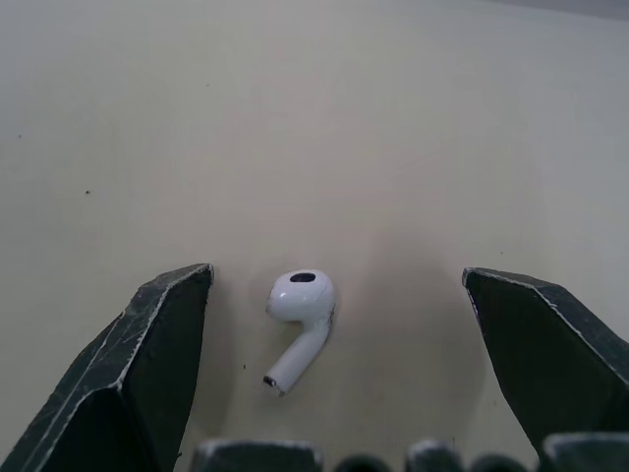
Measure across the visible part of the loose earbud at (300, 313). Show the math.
Real size ~ 2.8 cm
Endpoints: (298, 379), (303, 269)
Size in the image = sqrt((303 - 298)**2 + (379 - 269)**2) = 110 px
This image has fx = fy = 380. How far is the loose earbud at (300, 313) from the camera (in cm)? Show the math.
Depth = focal length * real size / size in the image = 380 * 2.8 / 110 = 9.7 cm
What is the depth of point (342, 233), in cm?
11.3
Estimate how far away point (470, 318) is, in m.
0.106
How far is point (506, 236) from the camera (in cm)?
11.8
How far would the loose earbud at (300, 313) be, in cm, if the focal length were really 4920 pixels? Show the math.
Depth = focal length * real size / size in the image = 4920 * 2.8 / 110 = 125.2 cm
